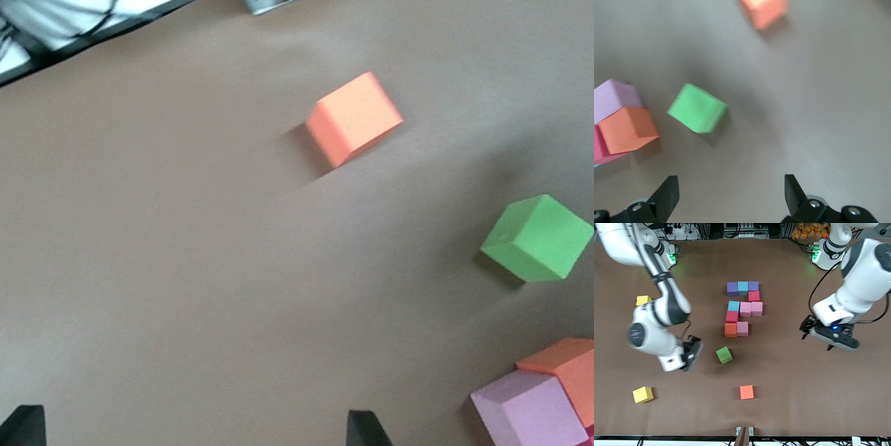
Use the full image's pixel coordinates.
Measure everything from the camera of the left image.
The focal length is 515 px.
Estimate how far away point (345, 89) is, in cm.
49.7
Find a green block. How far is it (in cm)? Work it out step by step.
Position in the image: (540, 237)
Opposite edges: (501, 214), (574, 264)
Size in pixels = √((574 - 501)² + (264 - 214)²) = 88 px
Actual size ≈ 8.4 cm
Distance from the camera = focal length · actual size / size in pixels = 515 · 8.4 / 88 = 49.2 cm
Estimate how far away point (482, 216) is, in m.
0.548
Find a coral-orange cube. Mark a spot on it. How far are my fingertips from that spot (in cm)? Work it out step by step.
Where the fingertips would meet: at (196, 436), depth ≈ 16.4 cm
Coral-orange cube: at (354, 118), depth ≈ 49.4 cm
Ahead = object depth - fingertip depth = 49.4 - 16.4 = 33.0 cm
Right of the fingertips ≈ 13.1 cm
Down from the fingertips ≈ -18.2 cm
Distance = √(ahead² + right² + down²) = √(33.0² + 13.1² + (-18.2)²) = 39.9 cm
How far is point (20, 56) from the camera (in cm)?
55.0
